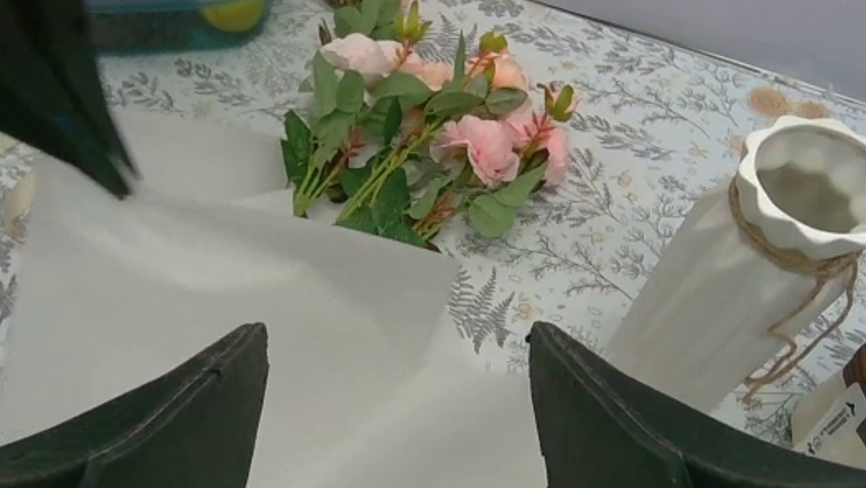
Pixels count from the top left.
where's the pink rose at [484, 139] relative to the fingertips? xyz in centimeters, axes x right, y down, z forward (6.6, -10.9, 36.2)
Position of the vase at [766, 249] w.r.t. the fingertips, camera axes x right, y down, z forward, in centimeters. (16.2, -2.1, 13.5)
